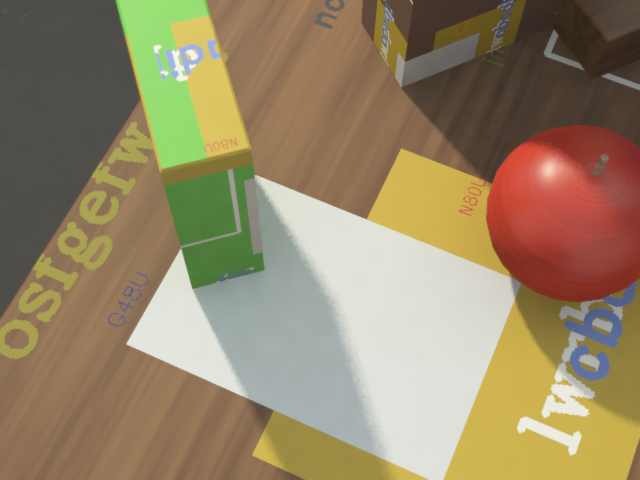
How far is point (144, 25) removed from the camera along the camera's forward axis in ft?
1.039

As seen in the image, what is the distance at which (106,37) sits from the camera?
1.305 metres

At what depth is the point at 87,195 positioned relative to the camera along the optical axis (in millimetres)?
391

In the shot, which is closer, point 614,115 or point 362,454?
point 362,454

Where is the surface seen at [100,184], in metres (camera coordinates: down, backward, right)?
(-0.022, -0.393, -0.087)

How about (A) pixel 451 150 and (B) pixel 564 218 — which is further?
(A) pixel 451 150

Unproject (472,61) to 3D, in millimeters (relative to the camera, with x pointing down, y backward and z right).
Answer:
(-76, -420, 65)

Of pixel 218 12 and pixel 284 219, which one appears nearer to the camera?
pixel 284 219

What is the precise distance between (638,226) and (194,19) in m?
0.160

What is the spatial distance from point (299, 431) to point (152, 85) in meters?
0.131

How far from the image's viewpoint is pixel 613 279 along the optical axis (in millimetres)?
335

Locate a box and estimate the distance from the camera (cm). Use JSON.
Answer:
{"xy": [196, 136], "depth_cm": 29.9}

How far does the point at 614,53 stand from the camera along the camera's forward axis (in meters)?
0.404

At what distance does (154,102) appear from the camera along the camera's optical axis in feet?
0.997

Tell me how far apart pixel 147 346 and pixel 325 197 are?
9.0 cm

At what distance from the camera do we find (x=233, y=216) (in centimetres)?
33.1

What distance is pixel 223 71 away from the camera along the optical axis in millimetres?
309
